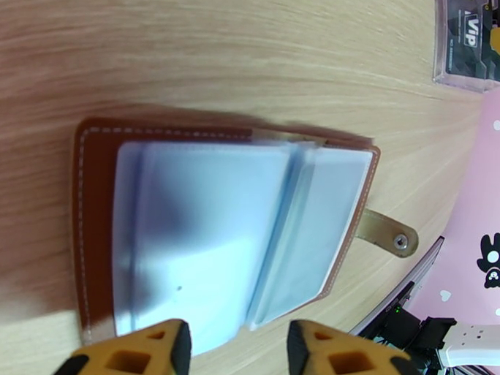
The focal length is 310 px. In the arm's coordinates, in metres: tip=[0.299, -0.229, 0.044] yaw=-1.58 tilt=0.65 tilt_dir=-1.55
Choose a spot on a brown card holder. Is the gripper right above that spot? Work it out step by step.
Brown card holder: at (99, 137)
Where the gripper would land: (199, 289)
Offset right in the image ~ -0.024 m
Offset up in the image ~ 0.062 m
Image right, in the arm's axes = (cos(yaw), sin(yaw)) = (cos(-1.58), sin(-1.58)) = (-0.009, -1.000)
Image up, in the arm's axes = (-sin(yaw), cos(yaw)) = (1.000, -0.009)
Move = offset right * image right + offset up * image up = -0.024 * (-0.009, -1.000) + 0.062 * (1.000, -0.009) = (0.062, 0.023) m
Target = tip + move = (0.299, -0.229) + (0.062, 0.023) = (0.361, -0.206) m
Length of the move = sqrt(0.062**2 + 0.023**2) = 0.066 m
Lined up (within 0.02 m)? 0.066 >= 0.02, so no
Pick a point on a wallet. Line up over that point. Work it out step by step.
Wallet: at (217, 227)
Where the gripper would land: (199, 289)
Offset right in the image ~ 0.009 m
Offset up in the image ~ 0.025 m
Image right, in the arm's axes = (cos(yaw), sin(yaw)) = (cos(-1.58), sin(-1.58)) = (-0.009, -1.000)
Image up, in the arm's axes = (-sin(yaw), cos(yaw)) = (1.000, -0.009)
Move = offset right * image right + offset up * image up = 0.009 * (-0.009, -1.000) + 0.025 * (1.000, -0.009) = (0.025, -0.009) m
Target = tip + move = (0.299, -0.229) + (0.025, -0.009) = (0.324, -0.238) m
Length of the move = sqrt(0.025**2 + (-0.009)**2) = 0.027 m
Already lined up (within 0.02 m)? 0.027 >= 0.02, so no
